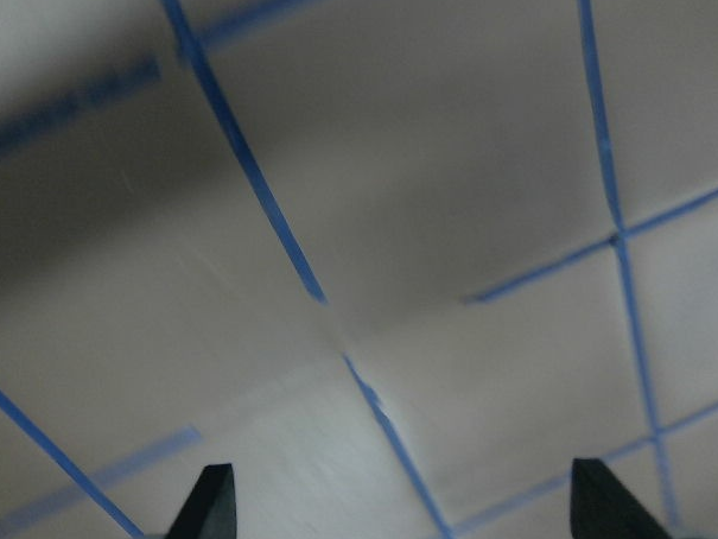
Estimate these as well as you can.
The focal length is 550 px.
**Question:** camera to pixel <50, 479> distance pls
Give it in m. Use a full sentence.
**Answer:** From where the picture was taken, pixel <50, 479> is about 0.408 meters away.

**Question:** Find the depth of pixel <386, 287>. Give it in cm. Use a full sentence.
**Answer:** The range from the camera to pixel <386, 287> is 39.8 centimeters.

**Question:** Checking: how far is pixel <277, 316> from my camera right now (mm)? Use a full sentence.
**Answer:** Looking through the camera, pixel <277, 316> is about 392 millimeters away.

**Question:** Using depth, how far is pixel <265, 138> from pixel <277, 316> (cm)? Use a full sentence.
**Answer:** The 3D distance between pixel <265, 138> and pixel <277, 316> comes to 12.5 centimeters.

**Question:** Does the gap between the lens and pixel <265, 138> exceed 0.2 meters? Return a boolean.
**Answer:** True

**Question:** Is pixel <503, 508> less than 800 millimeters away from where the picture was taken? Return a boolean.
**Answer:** True

